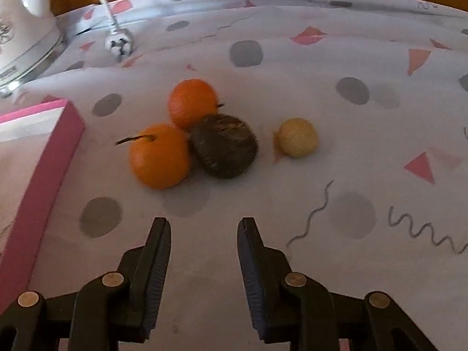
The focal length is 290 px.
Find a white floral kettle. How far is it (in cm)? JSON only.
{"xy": [8, 32], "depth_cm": 29.9}
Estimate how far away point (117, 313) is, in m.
0.065
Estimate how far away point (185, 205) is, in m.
0.171
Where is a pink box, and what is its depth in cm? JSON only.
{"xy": [8, 163], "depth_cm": 23.1}
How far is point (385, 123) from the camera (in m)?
0.182
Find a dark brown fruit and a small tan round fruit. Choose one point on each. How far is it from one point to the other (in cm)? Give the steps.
Dark brown fruit: at (223, 142), depth: about 16.8 cm
Small tan round fruit: at (297, 141), depth: about 17.0 cm
Offset across the image: about 4.7 cm
Depth offset = 17.0 - 16.8 = 0.2 cm
Total distance = sqrt(offset across the image^2 + depth offset^2) = sqrt(4.7^2 + 0.2^2) = 4.7 cm
